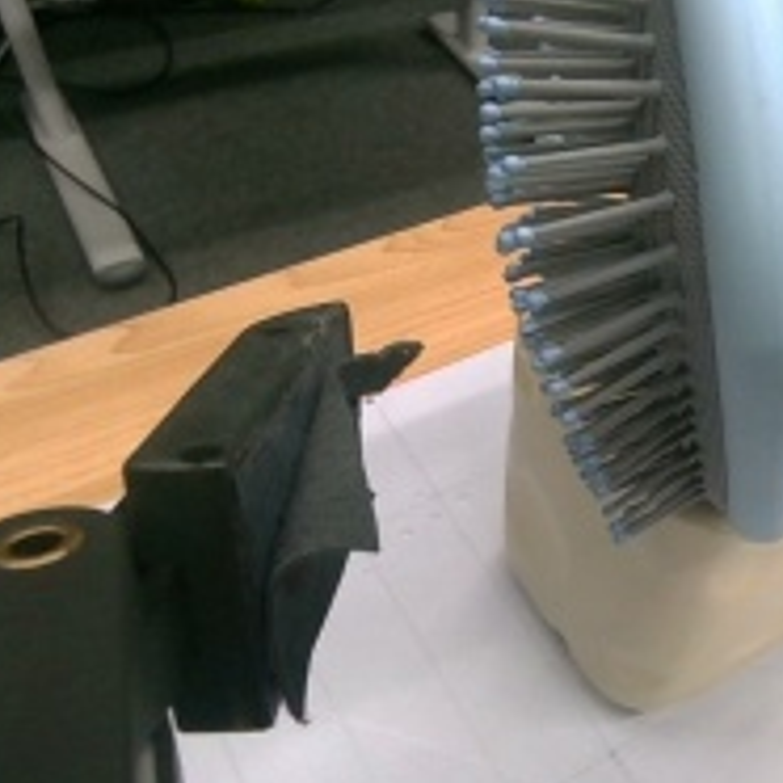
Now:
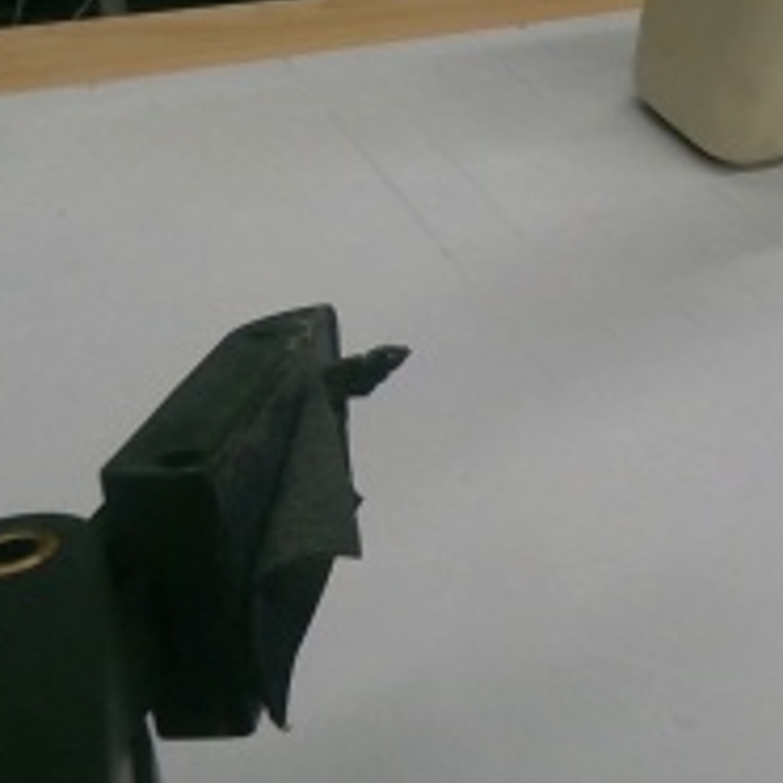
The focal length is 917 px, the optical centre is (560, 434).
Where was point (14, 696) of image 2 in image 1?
on the gripper
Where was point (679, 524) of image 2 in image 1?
out of view
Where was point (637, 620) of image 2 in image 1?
out of view
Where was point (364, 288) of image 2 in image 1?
out of view
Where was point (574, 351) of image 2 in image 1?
out of view
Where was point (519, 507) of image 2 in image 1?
out of view
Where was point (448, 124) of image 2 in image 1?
hidden
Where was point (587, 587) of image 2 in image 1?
out of view
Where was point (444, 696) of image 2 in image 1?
out of view
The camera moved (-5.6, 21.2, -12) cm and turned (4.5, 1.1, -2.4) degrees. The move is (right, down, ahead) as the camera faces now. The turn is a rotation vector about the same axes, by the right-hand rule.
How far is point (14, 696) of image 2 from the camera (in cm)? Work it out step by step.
Same point in image 1: it moves with the camera, so can't triangulate
Estimated depth: about 5.9 cm
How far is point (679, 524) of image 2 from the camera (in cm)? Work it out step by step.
Same point in image 1: out of view, so can't triangulate
Estimated depth: about 25.2 cm
